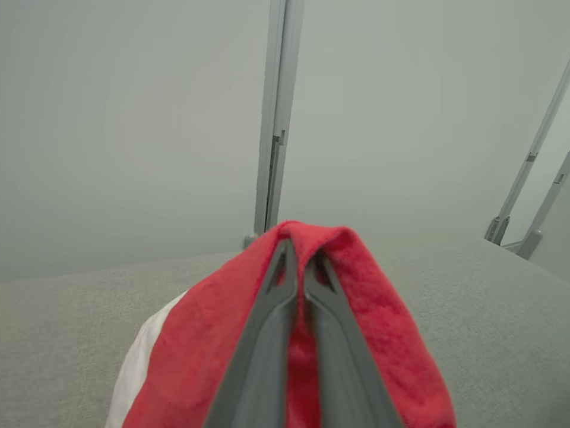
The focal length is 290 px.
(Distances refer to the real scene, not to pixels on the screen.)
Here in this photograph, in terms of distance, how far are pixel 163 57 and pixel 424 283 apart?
23.07 inches

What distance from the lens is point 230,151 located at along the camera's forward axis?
25.75 inches

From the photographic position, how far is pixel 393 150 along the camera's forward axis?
2.708ft

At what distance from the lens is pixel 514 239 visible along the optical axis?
3.843 ft

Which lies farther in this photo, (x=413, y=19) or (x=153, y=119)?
(x=413, y=19)

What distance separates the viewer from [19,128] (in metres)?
0.502

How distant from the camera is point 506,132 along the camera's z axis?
3.148 ft

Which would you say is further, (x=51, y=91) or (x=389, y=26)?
(x=389, y=26)

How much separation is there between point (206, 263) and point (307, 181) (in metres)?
0.423

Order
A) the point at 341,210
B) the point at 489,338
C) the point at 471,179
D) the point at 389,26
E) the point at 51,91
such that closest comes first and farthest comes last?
the point at 489,338, the point at 51,91, the point at 389,26, the point at 341,210, the point at 471,179

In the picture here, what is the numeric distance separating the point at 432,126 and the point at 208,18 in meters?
0.656

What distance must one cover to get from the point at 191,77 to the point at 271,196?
31.4 cm

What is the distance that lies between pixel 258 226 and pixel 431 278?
0.448 m

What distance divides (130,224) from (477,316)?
658mm

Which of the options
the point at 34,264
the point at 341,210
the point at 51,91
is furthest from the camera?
the point at 341,210

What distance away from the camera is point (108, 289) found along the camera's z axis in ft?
1.129

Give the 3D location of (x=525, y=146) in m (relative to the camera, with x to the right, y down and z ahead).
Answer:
(0.920, -0.260, 1.034)

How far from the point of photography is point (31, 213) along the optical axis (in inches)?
21.96

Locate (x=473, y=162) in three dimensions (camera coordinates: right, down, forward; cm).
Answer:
(65.9, -18.1, 96.9)

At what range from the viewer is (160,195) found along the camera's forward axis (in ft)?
2.089

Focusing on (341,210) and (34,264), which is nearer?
(34,264)

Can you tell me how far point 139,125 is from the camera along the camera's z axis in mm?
569

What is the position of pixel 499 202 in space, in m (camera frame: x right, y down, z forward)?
(0.879, -0.049, 1.120)
